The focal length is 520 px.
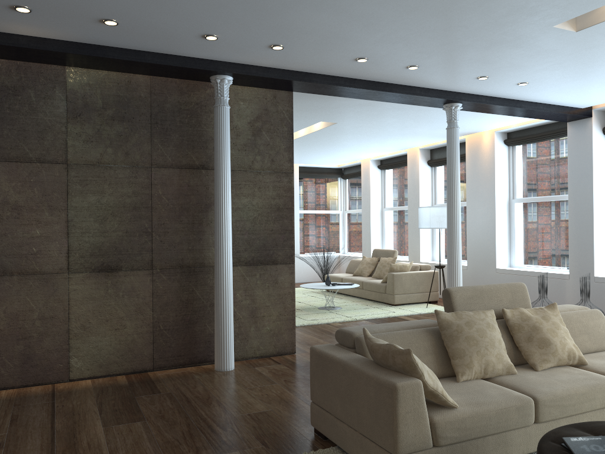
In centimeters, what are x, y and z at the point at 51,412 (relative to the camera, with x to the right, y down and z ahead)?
(-192, 142, 401)

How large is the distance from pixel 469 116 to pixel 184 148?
444 centimetres

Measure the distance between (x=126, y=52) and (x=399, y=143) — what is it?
20.9 feet

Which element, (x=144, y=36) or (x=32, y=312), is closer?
(x=144, y=36)

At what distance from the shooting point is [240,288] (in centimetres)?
553

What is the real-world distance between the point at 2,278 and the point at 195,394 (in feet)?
6.52

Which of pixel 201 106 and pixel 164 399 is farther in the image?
pixel 201 106

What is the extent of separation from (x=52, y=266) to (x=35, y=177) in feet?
2.70

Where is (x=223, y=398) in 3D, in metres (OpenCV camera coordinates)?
(-0.65, 1.41, 4.29)

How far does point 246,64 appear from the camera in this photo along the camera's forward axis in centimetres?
511

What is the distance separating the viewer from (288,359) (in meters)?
5.58

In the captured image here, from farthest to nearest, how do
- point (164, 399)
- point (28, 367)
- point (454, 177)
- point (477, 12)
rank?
point (454, 177), point (28, 367), point (164, 399), point (477, 12)

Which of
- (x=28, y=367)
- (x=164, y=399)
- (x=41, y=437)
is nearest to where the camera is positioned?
(x=41, y=437)

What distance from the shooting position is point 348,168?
547 inches

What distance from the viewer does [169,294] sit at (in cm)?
521

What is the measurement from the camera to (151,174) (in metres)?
5.14

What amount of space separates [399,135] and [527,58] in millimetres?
4121

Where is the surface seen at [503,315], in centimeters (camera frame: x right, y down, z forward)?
(150, 66, 392)

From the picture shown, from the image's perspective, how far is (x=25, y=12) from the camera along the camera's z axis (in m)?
3.83

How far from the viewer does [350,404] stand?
307 centimetres

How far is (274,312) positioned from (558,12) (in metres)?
3.80

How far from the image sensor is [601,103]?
22.8 ft
